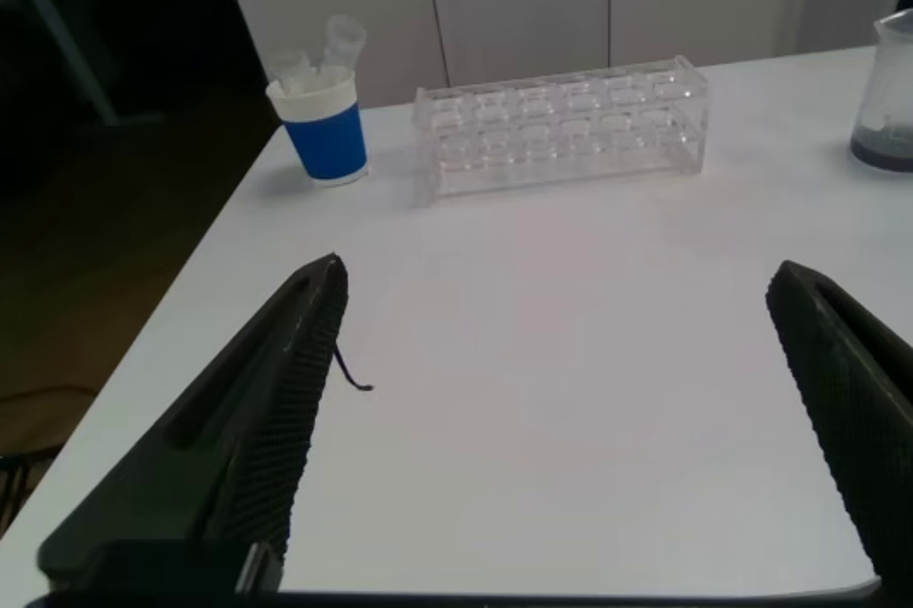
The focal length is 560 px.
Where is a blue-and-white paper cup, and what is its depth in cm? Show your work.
Location: (317, 114)
Edges: (311, 93), (325, 185)
Size in the image = √((325 − 311)² + (185 − 93)²) = 93 px
Real size ≈ 8.5 cm
Distance = focal length × real size / size in the image = 560 × 8.5 / 93 = 51.2 cm
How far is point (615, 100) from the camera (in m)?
0.477
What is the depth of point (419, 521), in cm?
26.4
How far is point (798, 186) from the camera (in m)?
0.441
